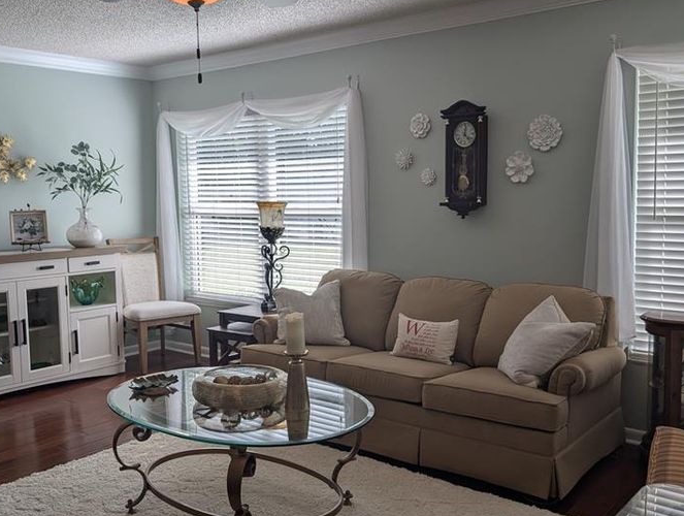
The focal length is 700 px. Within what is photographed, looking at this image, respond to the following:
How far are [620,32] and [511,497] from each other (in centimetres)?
259

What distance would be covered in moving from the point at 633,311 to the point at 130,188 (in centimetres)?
451

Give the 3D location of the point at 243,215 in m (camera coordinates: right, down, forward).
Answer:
(-0.85, -0.37, 6.04)

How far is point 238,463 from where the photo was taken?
2.83 m

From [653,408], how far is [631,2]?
7.22 ft

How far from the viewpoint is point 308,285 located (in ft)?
18.2

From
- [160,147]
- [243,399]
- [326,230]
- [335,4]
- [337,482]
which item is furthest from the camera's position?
[160,147]

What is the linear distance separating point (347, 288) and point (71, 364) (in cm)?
241

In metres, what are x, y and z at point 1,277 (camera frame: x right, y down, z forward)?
(-2.47, 0.14, 5.07)

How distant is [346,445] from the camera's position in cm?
401

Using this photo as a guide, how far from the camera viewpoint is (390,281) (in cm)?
467

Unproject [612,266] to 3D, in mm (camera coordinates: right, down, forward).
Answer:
(1499, 49, 3841)

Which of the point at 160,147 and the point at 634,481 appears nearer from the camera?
the point at 634,481

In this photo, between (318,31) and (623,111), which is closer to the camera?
(623,111)

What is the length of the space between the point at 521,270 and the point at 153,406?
7.83ft

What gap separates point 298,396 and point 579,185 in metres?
2.18

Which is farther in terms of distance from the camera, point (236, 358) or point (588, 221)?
point (236, 358)

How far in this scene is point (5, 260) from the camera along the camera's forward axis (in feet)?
16.7

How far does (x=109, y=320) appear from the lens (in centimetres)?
576

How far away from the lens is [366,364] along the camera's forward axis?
3.90 meters

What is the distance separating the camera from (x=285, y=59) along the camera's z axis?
18.1 feet

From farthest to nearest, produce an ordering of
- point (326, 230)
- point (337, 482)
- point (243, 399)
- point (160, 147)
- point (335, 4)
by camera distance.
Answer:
point (160, 147)
point (326, 230)
point (335, 4)
point (337, 482)
point (243, 399)

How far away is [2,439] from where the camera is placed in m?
4.29
